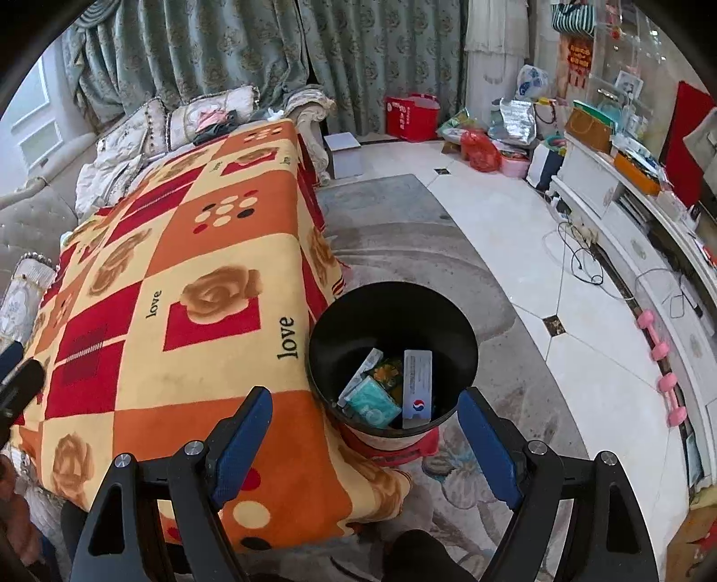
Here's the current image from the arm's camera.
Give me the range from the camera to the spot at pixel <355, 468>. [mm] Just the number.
341

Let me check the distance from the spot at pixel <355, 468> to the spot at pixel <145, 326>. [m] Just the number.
0.394

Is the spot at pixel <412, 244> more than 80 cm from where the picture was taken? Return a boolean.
True

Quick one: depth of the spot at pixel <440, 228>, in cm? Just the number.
115.6

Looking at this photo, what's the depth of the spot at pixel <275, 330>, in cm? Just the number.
32.8

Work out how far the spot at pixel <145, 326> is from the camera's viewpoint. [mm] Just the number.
352

